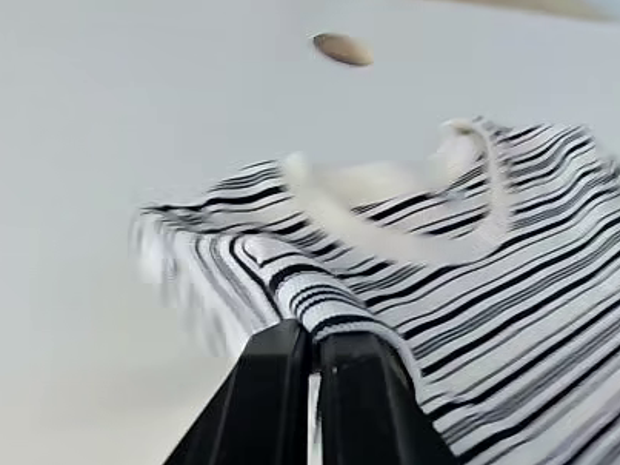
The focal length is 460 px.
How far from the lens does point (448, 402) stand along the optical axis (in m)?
0.156

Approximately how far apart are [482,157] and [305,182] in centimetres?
12.8

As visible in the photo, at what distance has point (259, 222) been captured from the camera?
19.5cm

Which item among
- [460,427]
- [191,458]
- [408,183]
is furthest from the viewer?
[408,183]

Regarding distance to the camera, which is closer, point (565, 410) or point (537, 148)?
point (565, 410)

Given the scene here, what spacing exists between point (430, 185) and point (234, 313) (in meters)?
0.134

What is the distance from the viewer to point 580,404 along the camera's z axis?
169 mm

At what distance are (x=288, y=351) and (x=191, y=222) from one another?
127 mm

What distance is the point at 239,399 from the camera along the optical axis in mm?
66

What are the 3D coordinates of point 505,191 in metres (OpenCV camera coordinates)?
(0.108, -0.022, 0.261)

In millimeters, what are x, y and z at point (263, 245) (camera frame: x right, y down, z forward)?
(-17, 5, 170)

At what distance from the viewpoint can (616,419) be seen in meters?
0.168

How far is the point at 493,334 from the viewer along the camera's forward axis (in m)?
0.185

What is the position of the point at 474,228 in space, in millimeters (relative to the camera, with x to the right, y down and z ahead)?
(81, -2, 228)

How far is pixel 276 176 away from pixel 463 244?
0.303ft

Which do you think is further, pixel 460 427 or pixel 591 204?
pixel 591 204

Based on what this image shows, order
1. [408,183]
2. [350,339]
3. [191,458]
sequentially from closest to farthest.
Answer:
[191,458], [350,339], [408,183]

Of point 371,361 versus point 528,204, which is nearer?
point 371,361

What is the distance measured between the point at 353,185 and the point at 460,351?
0.095 m

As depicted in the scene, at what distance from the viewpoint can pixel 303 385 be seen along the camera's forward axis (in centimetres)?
7.0

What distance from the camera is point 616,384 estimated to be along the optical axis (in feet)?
0.593

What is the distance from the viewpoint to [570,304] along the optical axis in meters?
0.209

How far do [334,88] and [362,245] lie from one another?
172 millimetres
